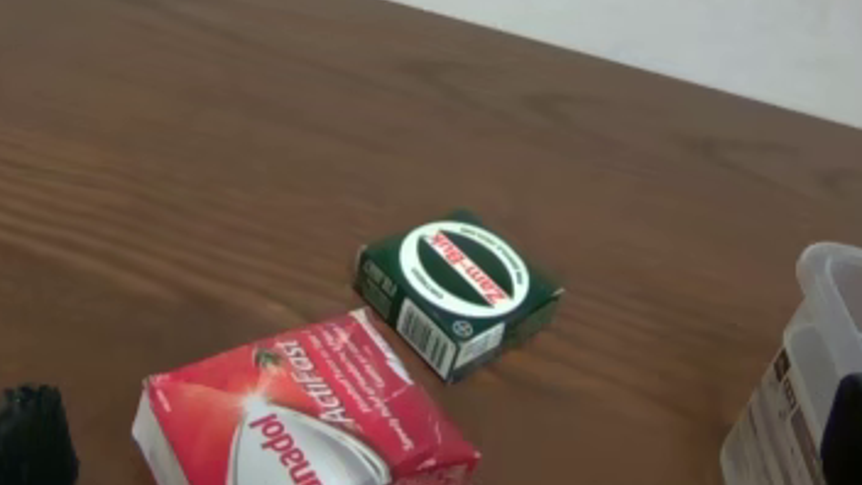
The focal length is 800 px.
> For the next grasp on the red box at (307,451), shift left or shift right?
left
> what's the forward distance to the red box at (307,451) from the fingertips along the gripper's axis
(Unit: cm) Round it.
10
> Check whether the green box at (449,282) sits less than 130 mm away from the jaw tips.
no
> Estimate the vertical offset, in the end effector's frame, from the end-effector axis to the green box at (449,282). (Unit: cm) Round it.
down by 12
